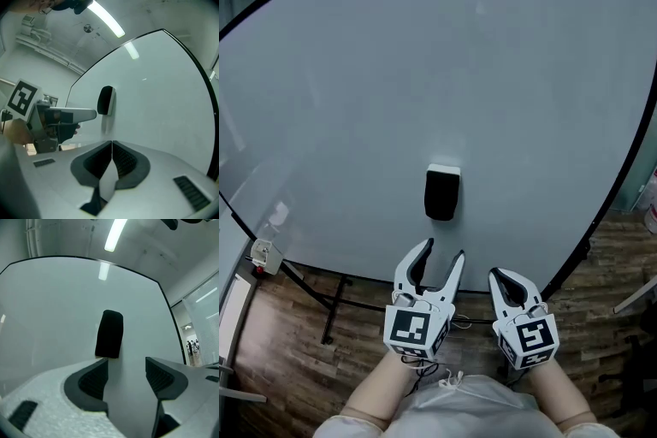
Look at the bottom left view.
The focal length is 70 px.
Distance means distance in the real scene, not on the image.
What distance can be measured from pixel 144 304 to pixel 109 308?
0.155 m

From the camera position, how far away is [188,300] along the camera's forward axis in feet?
3.217

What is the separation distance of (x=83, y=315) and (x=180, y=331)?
216.6 centimetres

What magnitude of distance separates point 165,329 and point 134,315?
0.156 metres

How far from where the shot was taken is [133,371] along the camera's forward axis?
0.571 feet

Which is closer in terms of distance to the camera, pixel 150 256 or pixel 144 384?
pixel 144 384

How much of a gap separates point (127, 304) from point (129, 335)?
0.366 feet

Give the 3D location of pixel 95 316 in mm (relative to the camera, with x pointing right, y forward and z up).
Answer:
(-41, 206, 33)

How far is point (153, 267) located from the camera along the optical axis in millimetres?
1518

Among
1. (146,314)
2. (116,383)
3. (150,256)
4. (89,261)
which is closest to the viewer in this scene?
(116,383)

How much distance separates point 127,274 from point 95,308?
27.7cm

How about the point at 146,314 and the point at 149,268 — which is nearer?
the point at 146,314

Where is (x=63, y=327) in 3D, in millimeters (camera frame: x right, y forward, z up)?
(-115, 180, 2)

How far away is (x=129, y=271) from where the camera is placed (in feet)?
1.081

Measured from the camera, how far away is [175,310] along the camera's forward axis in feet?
4.496

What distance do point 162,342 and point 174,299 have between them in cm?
205.4

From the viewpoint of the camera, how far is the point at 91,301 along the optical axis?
218 mm

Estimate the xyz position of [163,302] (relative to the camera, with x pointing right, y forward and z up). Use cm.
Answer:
(28.1, 30.8, 13.8)

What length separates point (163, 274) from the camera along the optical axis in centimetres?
158.5

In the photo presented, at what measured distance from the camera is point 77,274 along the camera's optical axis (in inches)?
9.57

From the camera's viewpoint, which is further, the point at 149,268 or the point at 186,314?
the point at 149,268

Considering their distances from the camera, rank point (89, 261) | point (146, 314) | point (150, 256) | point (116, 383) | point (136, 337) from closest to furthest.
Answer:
point (116, 383) → point (136, 337) → point (146, 314) → point (89, 261) → point (150, 256)

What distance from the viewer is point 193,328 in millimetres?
981
